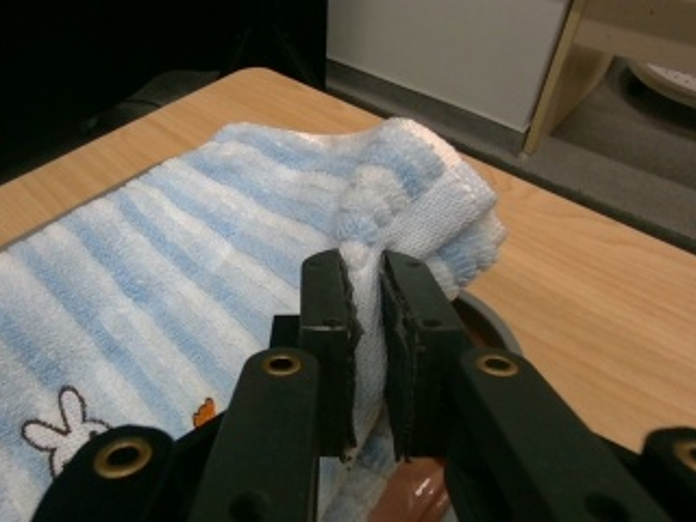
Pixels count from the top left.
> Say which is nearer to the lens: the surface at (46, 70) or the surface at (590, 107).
The surface at (46, 70)
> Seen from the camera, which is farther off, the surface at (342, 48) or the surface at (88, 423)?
The surface at (342, 48)
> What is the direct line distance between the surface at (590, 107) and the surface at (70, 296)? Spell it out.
One hundred seventy-one centimetres
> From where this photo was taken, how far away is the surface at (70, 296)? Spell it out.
Fourteen centimetres
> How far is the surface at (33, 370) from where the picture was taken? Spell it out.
Thirteen centimetres
